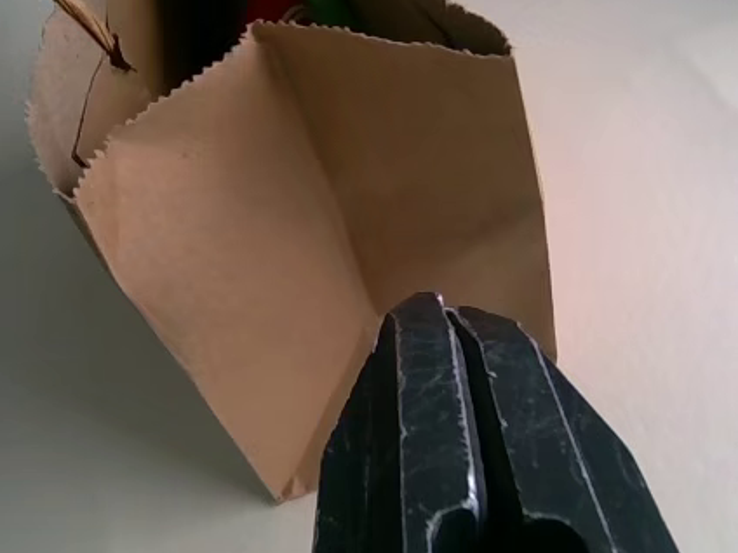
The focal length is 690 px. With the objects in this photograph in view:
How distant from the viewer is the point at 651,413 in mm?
206

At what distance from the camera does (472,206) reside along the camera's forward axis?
0.157 meters

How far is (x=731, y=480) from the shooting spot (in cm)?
19.2

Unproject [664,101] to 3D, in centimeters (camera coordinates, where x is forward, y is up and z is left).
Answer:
(26.8, 7.0, -11.8)

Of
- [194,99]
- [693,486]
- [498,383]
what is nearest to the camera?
[498,383]

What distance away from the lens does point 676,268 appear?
0.756ft

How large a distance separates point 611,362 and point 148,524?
15.0 cm

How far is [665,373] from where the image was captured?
8.36 inches

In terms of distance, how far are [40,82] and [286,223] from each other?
6.0cm

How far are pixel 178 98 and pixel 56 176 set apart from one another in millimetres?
26

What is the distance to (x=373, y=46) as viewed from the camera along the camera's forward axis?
0.130 m

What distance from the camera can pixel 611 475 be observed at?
0.063 meters

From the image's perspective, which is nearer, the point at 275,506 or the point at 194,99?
the point at 194,99

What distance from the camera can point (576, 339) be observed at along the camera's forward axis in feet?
0.728

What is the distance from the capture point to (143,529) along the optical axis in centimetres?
21.0

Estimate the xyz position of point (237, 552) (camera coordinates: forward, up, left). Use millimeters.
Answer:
(203, -80, 38)

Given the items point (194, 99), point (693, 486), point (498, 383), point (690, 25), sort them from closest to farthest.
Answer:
point (498, 383), point (194, 99), point (693, 486), point (690, 25)

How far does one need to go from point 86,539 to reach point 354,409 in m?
0.176

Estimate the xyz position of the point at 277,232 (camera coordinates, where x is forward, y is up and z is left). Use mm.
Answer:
(162, 11, 21)

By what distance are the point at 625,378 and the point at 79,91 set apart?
0.172 meters

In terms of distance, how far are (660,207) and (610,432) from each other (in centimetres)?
19.8

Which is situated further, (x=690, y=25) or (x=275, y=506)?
(x=690, y=25)
